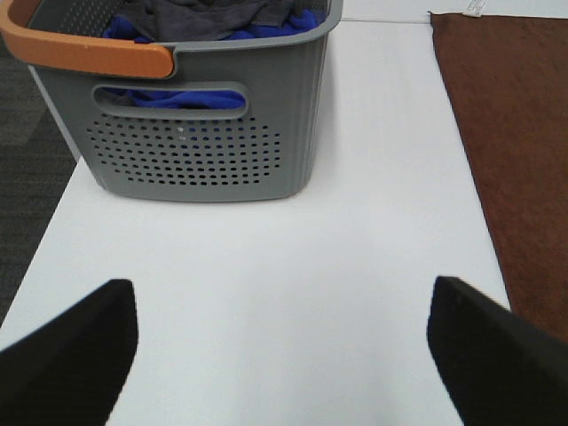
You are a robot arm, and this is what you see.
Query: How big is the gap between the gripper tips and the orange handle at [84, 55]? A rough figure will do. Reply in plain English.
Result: Estimated at 262 millimetres.
